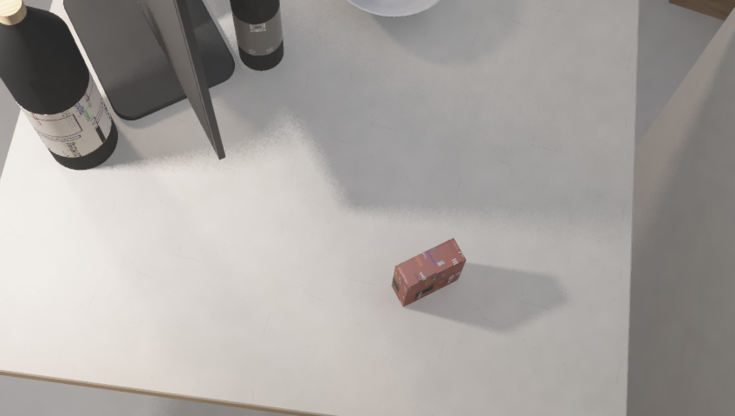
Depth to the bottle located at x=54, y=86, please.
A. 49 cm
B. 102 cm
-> B
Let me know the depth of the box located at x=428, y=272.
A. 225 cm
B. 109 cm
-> B
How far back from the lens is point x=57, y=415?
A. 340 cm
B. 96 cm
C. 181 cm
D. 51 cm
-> C
